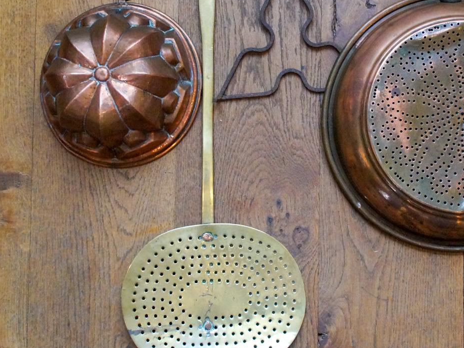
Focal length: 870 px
range to the brass skimmer = 1.24 metres
the copper baking mold at 121,85 camera depth = 1.16 metres
the long brass handle camera range = 1.24 metres
the brass skimmer at 211,273 ↔ the copper baking mold at 121,85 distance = 0.29 metres
pixel 439,234 z distance from camera = 1.23 metres
the copper pan rim z-depth = 1.25 metres
pixel 104,119 depth estimate = 1.16 metres
